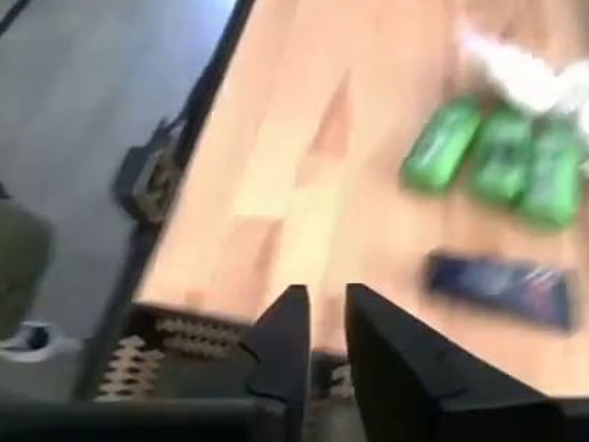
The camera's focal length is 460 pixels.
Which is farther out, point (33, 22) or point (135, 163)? point (33, 22)
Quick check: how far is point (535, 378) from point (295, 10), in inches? 16.9 inches
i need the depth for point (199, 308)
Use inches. 13.2 inches
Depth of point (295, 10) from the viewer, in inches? 20.3 inches
